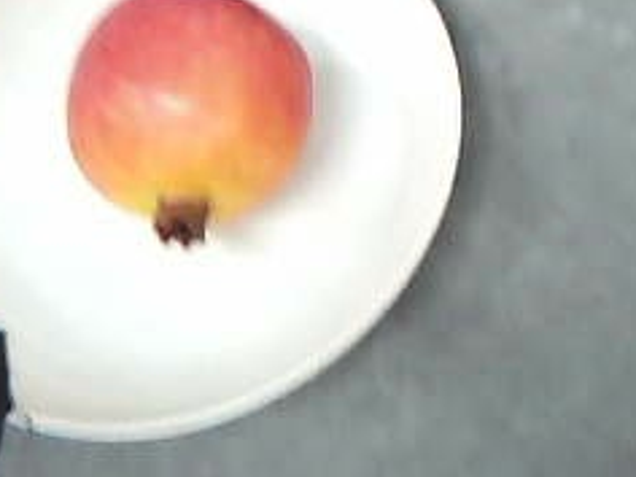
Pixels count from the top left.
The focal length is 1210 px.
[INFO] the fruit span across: 0.078 m
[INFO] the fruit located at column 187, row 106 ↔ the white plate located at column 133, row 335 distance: 0.082 m
